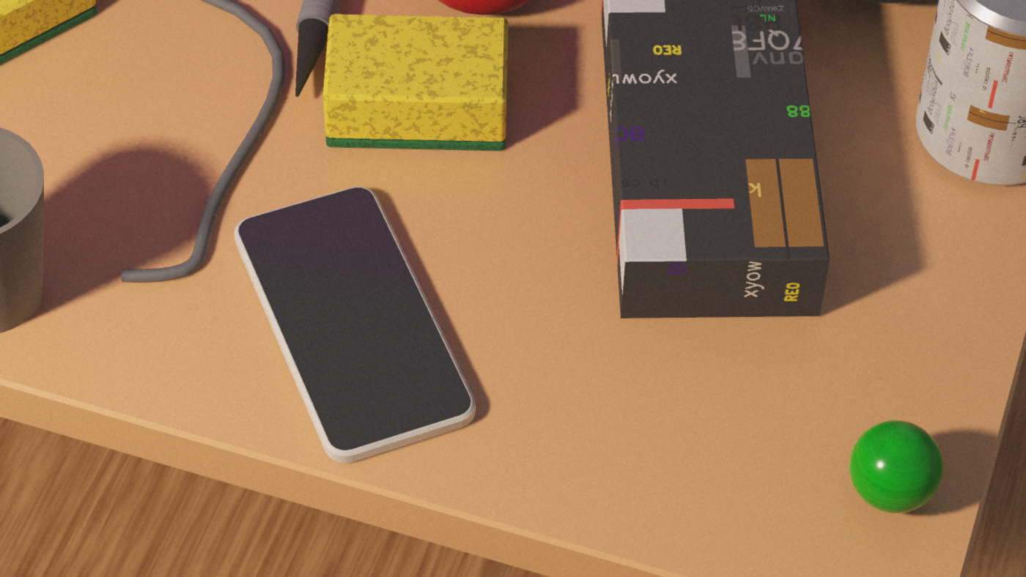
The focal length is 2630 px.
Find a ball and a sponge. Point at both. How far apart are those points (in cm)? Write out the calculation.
Ball: pixel (895, 466), depth ~ 110.7 cm
Sponge: pixel (416, 83), depth ~ 123.8 cm
Difference in the image plane ~ 26.8 cm
Depth difference = 123.8 - 110.7 = 13.1 cm
Distance = sqrt(difference in the image plane**2 + depth difference**2) = sqrt(26.8**2 + 13.1**2) = 29.8 cm
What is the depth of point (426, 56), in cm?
124.9
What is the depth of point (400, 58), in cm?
124.8
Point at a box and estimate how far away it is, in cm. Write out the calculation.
Pixel: (712, 159)
Opposite edges: (610, 164), (815, 151)
Size in the image = sqrt((815 - 610)**2 + (164 - 151)**2) = 205 px
Real size ~ 9.4 cm
Depth = focal length * real size / size in the image = 2630 * 9.4 / 205 = 120.6 cm
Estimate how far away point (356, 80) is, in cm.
123.9
